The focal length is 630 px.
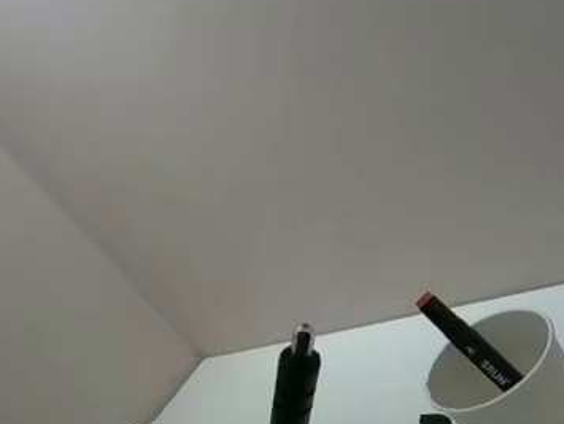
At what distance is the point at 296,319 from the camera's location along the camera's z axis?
34.53 inches

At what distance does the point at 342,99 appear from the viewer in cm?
59.9

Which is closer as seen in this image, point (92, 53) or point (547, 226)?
point (547, 226)

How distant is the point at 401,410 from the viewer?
0.606m

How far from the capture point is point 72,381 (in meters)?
0.940

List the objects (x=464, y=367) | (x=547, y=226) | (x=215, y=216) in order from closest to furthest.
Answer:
(x=464, y=367)
(x=547, y=226)
(x=215, y=216)

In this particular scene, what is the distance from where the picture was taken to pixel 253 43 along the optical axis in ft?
2.007

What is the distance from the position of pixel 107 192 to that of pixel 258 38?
0.419 meters

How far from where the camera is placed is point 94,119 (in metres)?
0.818

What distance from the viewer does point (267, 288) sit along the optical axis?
86.4 cm

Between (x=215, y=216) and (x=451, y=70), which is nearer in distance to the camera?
(x=451, y=70)

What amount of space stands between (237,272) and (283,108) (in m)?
0.308

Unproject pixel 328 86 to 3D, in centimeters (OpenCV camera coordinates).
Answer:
(4.3, -11.7, 59.8)

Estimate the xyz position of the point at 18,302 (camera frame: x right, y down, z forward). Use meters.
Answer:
(-0.395, 0.136, 0.924)

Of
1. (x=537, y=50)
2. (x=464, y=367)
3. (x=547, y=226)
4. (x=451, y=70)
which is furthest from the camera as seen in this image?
(x=547, y=226)

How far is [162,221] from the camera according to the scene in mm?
895

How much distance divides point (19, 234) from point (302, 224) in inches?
18.74

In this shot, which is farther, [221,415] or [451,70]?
[221,415]

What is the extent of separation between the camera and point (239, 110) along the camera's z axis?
2.221 ft

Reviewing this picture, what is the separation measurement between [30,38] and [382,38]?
1.529 ft

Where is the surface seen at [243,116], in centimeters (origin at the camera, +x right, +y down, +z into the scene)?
(-4.1, -10.1, 68.0)

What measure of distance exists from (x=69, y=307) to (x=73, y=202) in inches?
6.58

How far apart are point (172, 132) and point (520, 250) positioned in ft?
1.351
